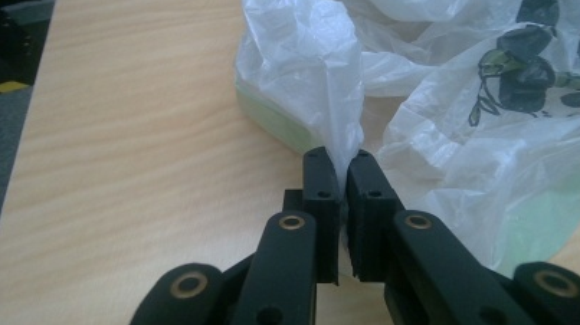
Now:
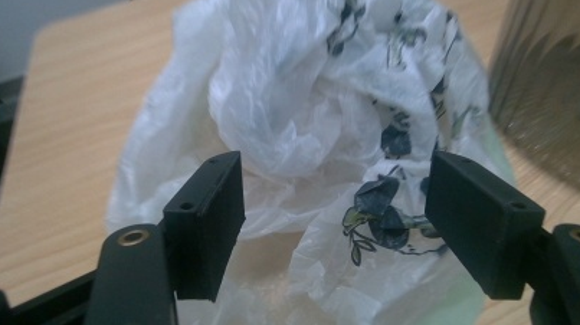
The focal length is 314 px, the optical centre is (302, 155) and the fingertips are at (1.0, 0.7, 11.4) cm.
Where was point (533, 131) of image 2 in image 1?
out of view
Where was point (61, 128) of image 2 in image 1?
[105, 10]
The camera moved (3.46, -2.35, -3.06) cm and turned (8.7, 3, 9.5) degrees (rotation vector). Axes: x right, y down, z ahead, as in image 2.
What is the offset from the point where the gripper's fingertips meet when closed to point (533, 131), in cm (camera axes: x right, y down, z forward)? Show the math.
Match in image 1: out of view, so can't triangulate
Depth ≈ 20.7 cm
Right of the camera ≈ 15.4 cm
Down from the camera ≈ -1.6 cm
From the fingertips = (right, down, depth) − fingertips = (15.4, -1.6, 20.7) − (1.0, 0.7, 11.4) = (14.4, -2.3, 9.3) cm
Between the fingers? no
